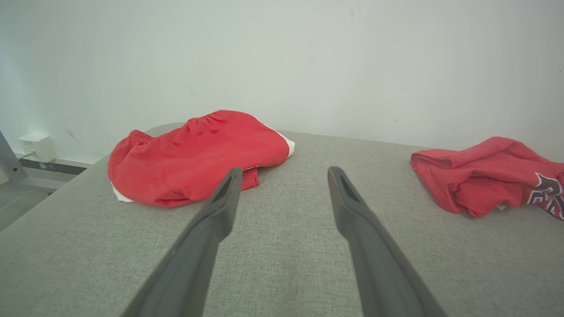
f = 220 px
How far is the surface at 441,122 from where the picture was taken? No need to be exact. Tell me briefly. The depth of the surface at 441,122 is 23 inches.
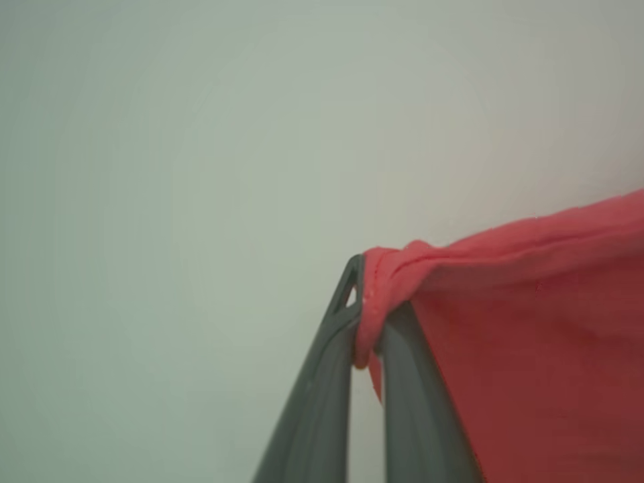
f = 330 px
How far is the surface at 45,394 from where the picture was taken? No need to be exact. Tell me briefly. The depth of the surface at 45,394 is 8 inches.
